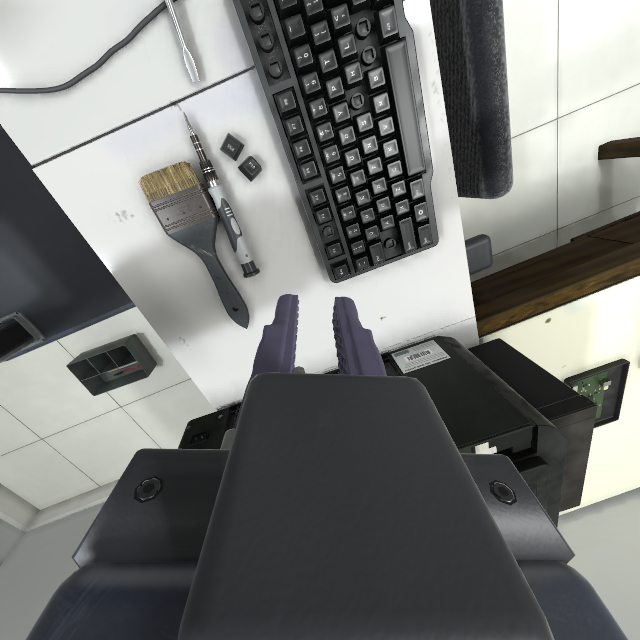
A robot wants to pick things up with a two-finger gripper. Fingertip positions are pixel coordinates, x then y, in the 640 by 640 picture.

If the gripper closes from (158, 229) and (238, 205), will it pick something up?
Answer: Yes

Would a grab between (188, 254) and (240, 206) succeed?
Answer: Yes

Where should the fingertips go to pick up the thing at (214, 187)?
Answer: [[171, 247], [244, 213]]

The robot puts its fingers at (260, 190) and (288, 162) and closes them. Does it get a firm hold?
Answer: No

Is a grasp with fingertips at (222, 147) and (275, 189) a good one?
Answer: No

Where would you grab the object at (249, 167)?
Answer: [[237, 183], [265, 152]]

